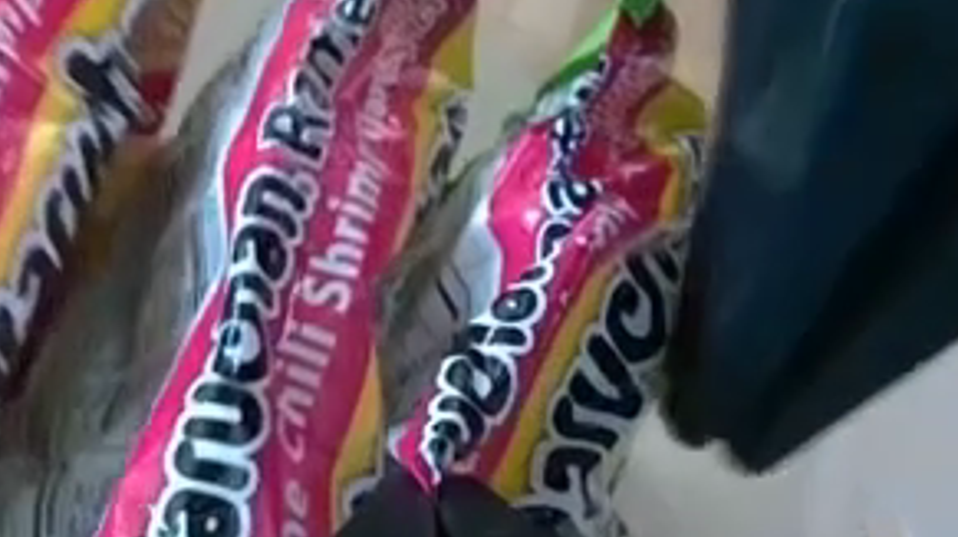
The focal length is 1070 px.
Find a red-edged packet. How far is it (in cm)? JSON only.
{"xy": [567, 265], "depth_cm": 12.3}
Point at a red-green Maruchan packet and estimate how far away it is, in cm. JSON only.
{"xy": [258, 449], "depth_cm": 10.5}
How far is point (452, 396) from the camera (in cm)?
11.5
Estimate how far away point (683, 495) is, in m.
0.237
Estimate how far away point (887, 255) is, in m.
0.121
